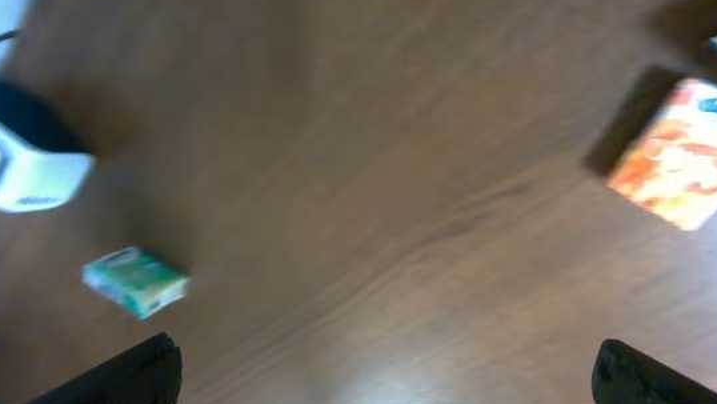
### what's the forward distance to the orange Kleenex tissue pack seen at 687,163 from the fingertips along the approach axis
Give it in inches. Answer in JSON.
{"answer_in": 6}

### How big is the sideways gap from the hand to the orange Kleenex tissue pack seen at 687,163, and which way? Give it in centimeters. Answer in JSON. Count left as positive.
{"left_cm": -17}

